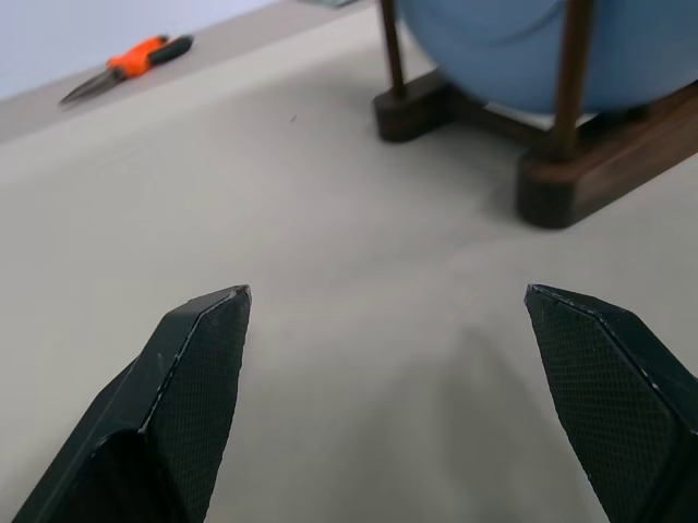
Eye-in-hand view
Not the pixel distance, the real one: how far is the spot at (472, 247) from the spot at (538, 501)?
Options: 5 cm | 2 cm | 8 cm
Answer:
8 cm
Judging from the image, how far is the spot at (473, 369) from the spot at (449, 251)?
Options: 3 cm | 5 cm
Answer:
5 cm
Range to the spot at (472, 247)?
Options: 9 cm | 15 cm
Answer:
15 cm
Assess if the spot at (473, 369) is at a larger distance from the camera than the spot at (178, 320).
Options: Yes | No
Answer:
Yes
Work out how much farther the spot at (490, 366) lies from the camera than the spot at (538, 501) does. Measure in cm. Roughly is fine.
Answer:
3 cm
Which is farther out, the spot at (449, 251) or the spot at (488, 486)?
Options: the spot at (488, 486) | the spot at (449, 251)
Answer:
the spot at (449, 251)
